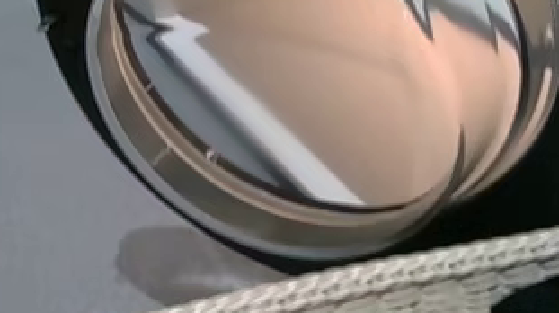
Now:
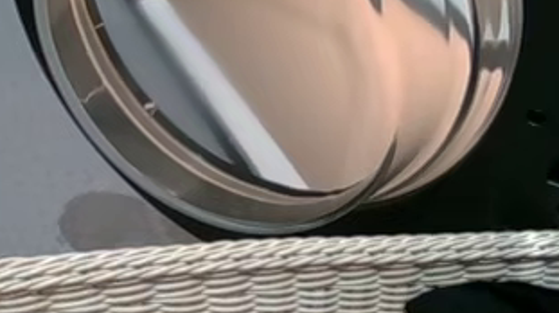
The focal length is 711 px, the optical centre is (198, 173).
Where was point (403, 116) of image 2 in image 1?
[464, 126]
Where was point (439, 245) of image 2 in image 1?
[513, 247]
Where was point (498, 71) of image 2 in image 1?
[548, 70]
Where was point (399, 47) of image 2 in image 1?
[451, 65]
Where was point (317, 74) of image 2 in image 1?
[373, 101]
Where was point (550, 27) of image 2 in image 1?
out of view
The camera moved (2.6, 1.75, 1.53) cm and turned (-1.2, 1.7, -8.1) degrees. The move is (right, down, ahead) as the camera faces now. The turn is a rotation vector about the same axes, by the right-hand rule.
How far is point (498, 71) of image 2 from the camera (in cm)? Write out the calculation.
In image 1: (548, 70)
Lens distortion: small
Without the rotation = (548, 70) rotated by (1.2, -1.7, 8.1) degrees = (535, 105)
Shift in x = 535 - 498 = 37 px
Pixels from centre = 535 - 198 = 337 px
Depth = (focal length * move right - pixels from centre * move ahead) / shift = (711 * 2.6 - 337 * 1.53) / 37 = (1848.6 - 515.61) / 37 = 1332.99 / 37 = 36.0 cm
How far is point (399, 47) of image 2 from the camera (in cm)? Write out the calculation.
In image 1: (451, 65)
Lens distortion: small
Without the rotation = (451, 65) rotated by (1.2, -1.7, 8.1) degrees = (442, 86)
Shift in x = 442 - 399 = 43 px
Pixels from centre = 442 - 198 = 244 px
Depth = (focal length * move right - pixels from centre * move ahead) / shift = (711 * 2.6 - 244 * 1.53) / 43 = (1848.6 - 373.32) / 43 = 1475.28 / 43 = 34.3 cm
